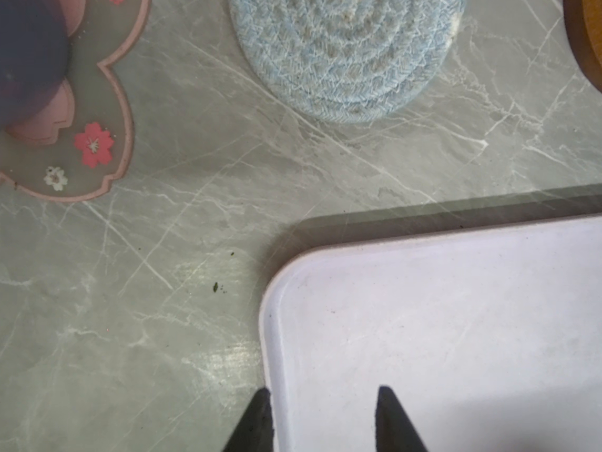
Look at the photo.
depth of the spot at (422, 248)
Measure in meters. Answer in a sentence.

The depth of the spot at (422, 248) is 0.175 m.

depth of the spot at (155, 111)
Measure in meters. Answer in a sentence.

The depth of the spot at (155, 111) is 0.165 m.

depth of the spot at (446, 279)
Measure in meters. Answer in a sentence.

The depth of the spot at (446, 279) is 0.179 m.

